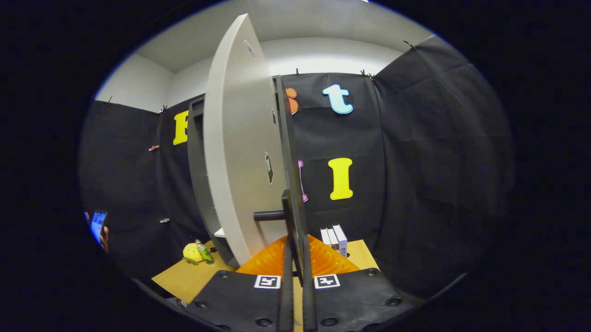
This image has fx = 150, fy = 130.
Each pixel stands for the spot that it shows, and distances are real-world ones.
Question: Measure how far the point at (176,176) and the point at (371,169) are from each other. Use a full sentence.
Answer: The distance separating the point at (176,176) and the point at (371,169) is roughly 52.8 inches.

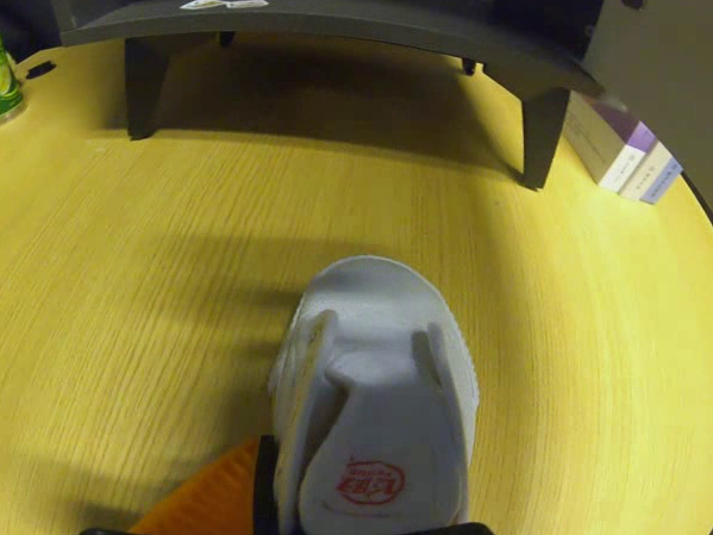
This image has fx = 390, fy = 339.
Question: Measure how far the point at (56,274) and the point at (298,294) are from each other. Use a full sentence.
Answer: The distance separating the point at (56,274) and the point at (298,294) is roughly 6.0 inches.

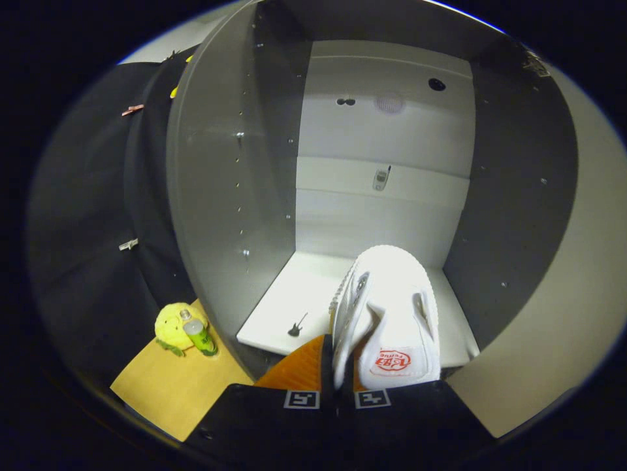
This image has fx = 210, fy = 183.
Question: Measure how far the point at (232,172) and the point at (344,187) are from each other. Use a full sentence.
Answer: The distance separating the point at (232,172) and the point at (344,187) is roughly 9.7 inches.

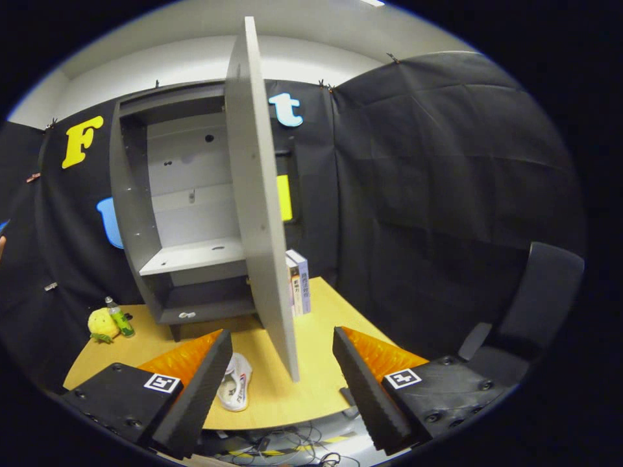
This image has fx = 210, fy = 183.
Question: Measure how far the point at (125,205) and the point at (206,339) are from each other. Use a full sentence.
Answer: The distance separating the point at (125,205) and the point at (206,339) is roughly 23.2 inches.

